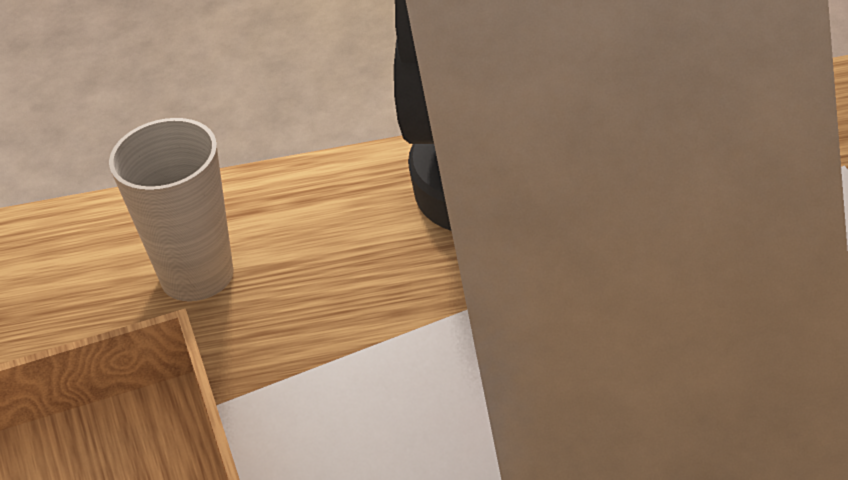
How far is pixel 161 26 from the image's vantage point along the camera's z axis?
12.593ft

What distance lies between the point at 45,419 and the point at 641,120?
0.585 metres

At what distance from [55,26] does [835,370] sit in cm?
237.2

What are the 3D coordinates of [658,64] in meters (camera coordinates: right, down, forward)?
(0.122, -0.091, 1.501)

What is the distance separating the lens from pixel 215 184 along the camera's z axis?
195.7 centimetres

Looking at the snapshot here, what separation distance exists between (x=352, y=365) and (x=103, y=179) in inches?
67.97

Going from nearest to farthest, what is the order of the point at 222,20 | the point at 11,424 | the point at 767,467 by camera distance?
the point at 767,467, the point at 11,424, the point at 222,20

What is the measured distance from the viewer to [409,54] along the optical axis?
1.948 m

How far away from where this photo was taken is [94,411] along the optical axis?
1939 millimetres

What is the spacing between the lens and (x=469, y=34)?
1.489 metres

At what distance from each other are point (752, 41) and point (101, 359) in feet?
1.993

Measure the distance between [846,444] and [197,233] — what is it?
1.652ft

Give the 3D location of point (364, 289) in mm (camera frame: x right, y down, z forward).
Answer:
(-41, 34, 1992)

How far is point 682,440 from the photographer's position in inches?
66.44

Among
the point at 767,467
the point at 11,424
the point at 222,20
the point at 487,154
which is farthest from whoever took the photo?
the point at 222,20

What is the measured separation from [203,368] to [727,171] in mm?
465

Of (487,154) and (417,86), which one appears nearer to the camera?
(487,154)

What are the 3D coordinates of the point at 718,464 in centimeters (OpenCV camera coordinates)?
(17.4, 13.2, 170.1)

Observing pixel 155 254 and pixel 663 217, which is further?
pixel 155 254

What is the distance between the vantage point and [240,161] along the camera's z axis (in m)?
3.601

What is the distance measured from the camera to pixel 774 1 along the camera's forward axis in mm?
1474

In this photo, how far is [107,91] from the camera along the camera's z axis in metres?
3.751

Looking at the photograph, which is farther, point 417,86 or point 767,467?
point 417,86
